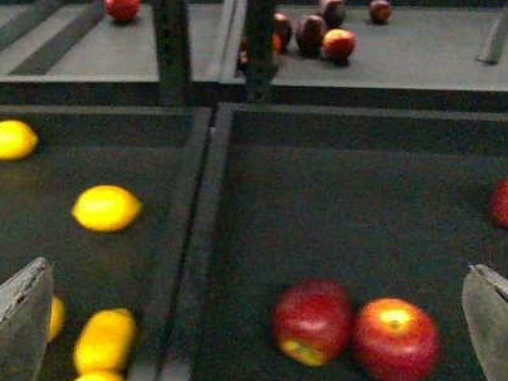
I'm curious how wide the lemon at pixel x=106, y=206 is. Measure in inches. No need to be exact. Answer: approx. 3 in
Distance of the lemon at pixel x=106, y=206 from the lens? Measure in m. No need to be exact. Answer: approx. 0.69 m
